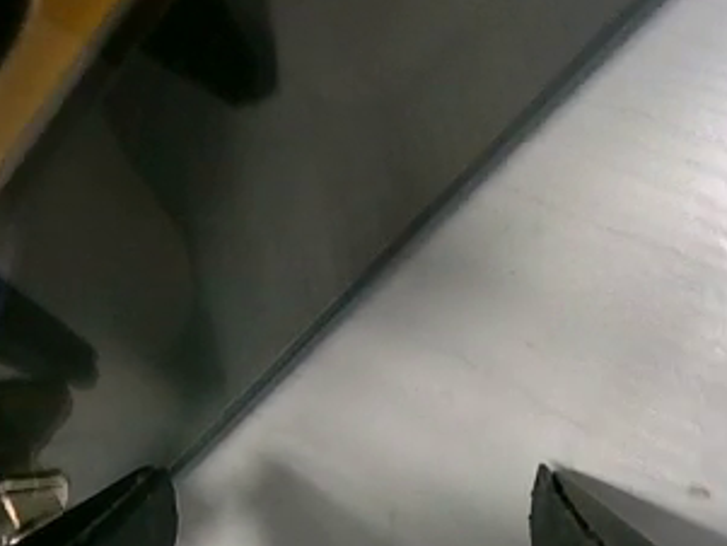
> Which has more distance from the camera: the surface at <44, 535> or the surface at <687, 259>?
surface at <687, 259>
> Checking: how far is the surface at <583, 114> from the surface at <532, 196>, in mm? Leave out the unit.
14
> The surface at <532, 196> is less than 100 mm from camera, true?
no
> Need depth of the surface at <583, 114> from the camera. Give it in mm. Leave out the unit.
147
